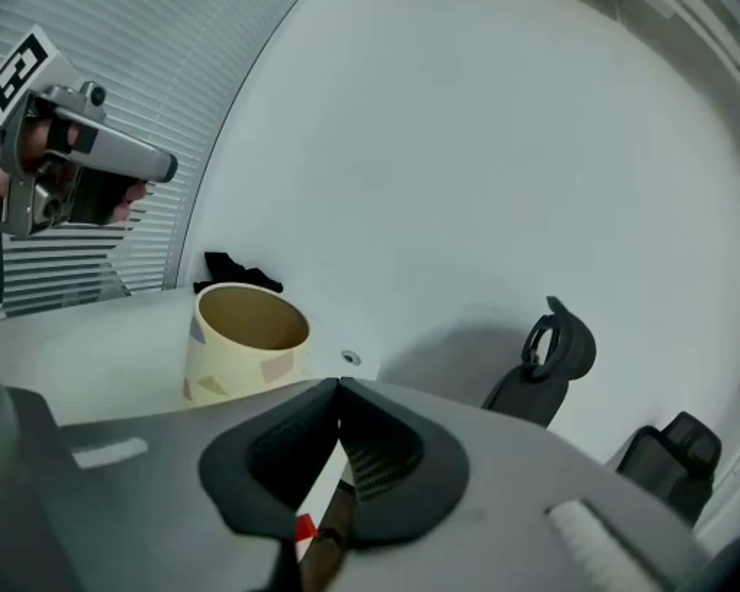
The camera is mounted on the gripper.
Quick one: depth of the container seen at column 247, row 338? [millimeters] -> 367 mm
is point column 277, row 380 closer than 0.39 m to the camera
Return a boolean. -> True
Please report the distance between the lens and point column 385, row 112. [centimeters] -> 57 cm
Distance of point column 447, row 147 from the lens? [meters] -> 0.56 m
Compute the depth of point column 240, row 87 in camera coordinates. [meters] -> 0.34 m
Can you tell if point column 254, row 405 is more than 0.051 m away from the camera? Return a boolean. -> True
